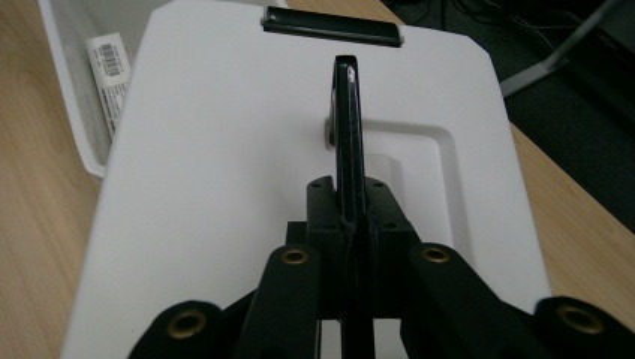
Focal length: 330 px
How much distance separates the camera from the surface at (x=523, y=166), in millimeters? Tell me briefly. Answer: The depth is 402 mm.
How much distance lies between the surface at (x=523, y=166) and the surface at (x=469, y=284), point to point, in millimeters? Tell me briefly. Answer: I'd say 412 mm.
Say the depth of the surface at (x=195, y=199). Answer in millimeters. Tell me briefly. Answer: It's 154 mm away.
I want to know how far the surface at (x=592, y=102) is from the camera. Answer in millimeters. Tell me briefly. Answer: It's about 1416 mm away.
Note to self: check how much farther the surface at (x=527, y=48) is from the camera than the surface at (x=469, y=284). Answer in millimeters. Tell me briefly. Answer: 1486 mm.
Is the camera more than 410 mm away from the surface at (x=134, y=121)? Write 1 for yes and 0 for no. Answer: 0
